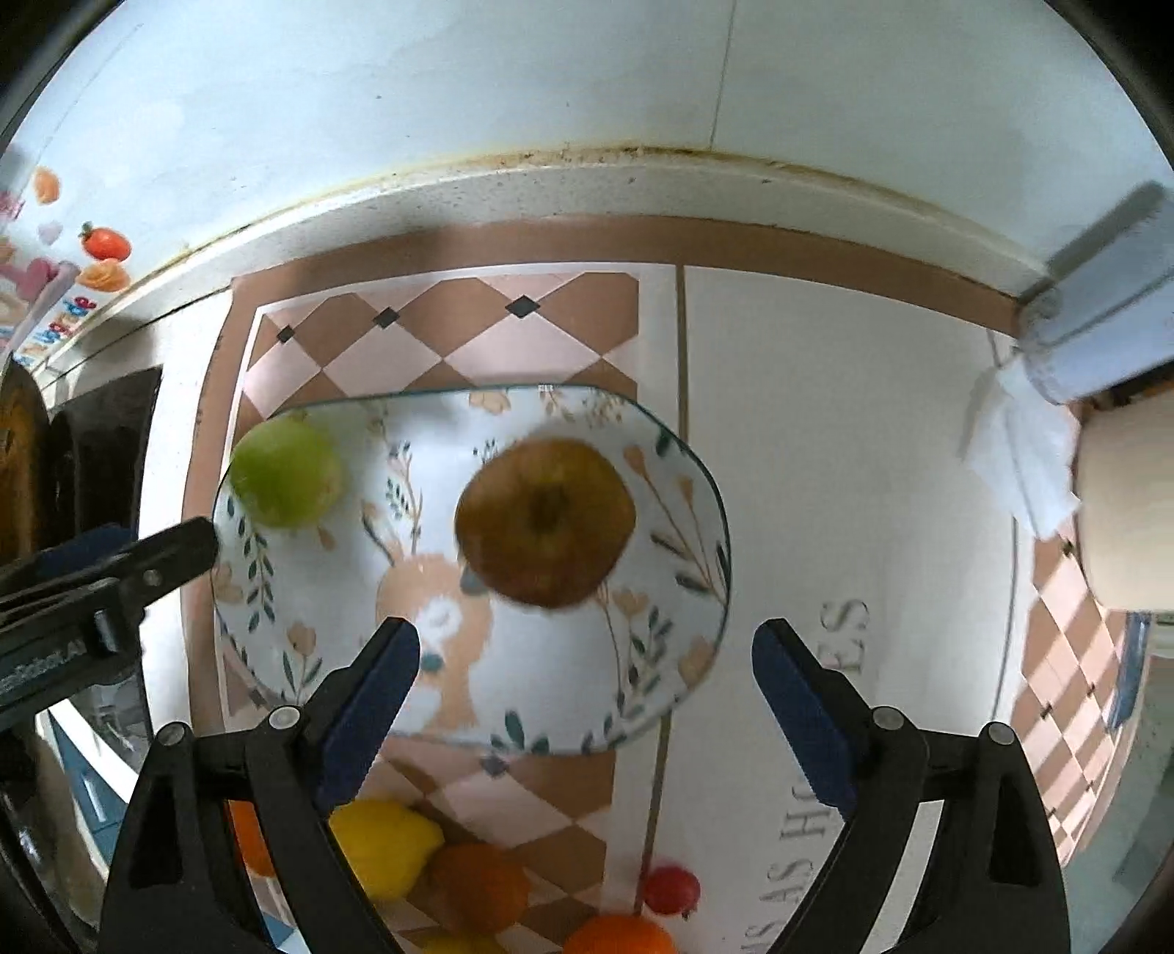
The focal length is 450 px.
Suppose the photo fades out column by column, beginning on the left. Is the lemon gone before the middle of the picture?
Answer:
yes
Is pulling the green apple @ (x=287, y=473) to the right in the photo a way to move it away from the brownish-yellow apple @ (x=547, y=521)?
Answer:
no
Would the lemon be left of centre in a horizontally flipped copy of this image?
Answer:
no
If a box is put right beside the green apple @ (x=287, y=473) on its left-hand side in the picture, is it horizontally closer to the brownish-yellow apple @ (x=547, y=521) than the green apple @ (x=287, y=473) is?
Answer:
no
A graduated filter darkens the photo progressively toward its bottom edge. Which of the green apple @ (x=287, y=473) or the lemon gets darkened more?
Answer:
the lemon
